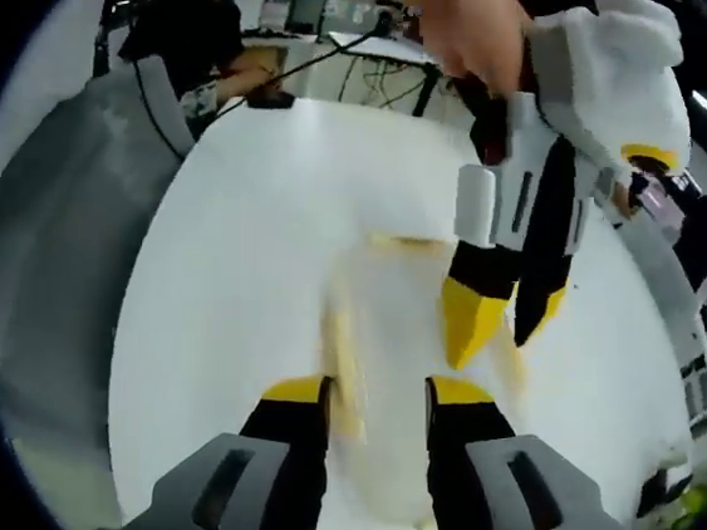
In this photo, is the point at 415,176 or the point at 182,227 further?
the point at 415,176

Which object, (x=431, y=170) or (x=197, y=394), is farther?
(x=431, y=170)

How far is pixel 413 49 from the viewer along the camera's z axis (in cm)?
55.5

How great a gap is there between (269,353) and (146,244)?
6.88 inches

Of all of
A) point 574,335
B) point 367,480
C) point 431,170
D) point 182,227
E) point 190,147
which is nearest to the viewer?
point 367,480

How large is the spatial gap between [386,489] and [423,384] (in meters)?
0.09

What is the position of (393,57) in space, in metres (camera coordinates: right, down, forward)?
(0.079, -0.461, 0.453)

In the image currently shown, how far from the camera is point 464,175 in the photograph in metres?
0.10

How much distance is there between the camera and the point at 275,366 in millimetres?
179

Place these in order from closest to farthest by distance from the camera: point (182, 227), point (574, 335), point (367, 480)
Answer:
point (367, 480) → point (182, 227) → point (574, 335)

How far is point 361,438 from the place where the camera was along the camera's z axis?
0.521 feet

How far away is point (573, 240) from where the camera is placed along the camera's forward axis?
11.1cm

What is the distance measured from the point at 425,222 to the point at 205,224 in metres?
0.25

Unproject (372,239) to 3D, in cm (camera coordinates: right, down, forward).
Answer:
(2.0, -2.7, 27.6)

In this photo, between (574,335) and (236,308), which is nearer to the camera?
(236,308)

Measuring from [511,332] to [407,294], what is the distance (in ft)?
0.41

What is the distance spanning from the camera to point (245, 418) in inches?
5.94

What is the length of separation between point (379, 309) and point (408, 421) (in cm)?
9.8

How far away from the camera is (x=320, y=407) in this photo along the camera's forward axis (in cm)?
8.3

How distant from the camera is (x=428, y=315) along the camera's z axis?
0.765 ft

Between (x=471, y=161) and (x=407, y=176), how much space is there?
8.19 inches

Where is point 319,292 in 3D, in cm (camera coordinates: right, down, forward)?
(-2.9, 2.3, 22.6)

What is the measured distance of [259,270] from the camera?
0.738 ft
